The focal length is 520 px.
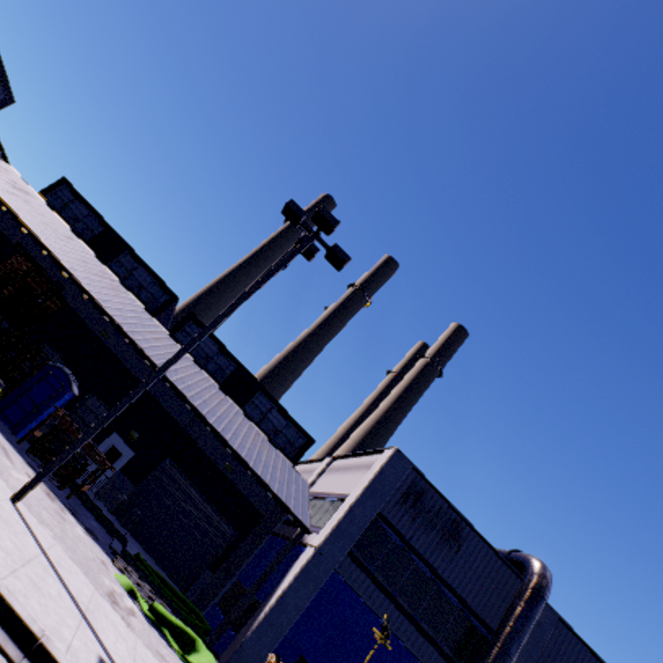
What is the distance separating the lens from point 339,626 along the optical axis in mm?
19955

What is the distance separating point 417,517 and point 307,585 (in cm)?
517

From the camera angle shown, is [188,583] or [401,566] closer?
[401,566]

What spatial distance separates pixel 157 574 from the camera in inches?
761

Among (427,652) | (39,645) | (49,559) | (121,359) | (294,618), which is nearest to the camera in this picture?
(39,645)

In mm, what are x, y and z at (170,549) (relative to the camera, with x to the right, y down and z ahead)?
(-7869, 10336, 25415)

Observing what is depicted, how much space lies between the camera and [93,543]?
1682 cm

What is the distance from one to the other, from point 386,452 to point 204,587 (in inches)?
434

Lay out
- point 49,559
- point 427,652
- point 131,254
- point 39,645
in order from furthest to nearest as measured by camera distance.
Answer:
point 131,254 → point 427,652 → point 49,559 → point 39,645

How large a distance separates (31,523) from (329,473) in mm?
18662

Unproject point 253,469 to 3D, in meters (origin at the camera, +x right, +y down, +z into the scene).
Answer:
(-3.28, 5.49, 21.41)

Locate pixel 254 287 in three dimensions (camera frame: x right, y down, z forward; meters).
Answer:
(-2.10, -1.20, 13.67)

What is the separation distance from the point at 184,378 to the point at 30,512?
11372mm

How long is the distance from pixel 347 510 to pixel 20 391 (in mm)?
13568

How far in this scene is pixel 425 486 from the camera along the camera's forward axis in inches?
885

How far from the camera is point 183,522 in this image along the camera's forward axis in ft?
85.0

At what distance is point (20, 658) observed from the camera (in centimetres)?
631

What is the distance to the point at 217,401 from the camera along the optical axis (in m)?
25.2

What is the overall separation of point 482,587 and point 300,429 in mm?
13134

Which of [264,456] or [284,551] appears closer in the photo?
[284,551]

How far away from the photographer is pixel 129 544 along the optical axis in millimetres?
21197

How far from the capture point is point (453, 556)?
72.5 feet

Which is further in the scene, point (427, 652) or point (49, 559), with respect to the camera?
point (427, 652)
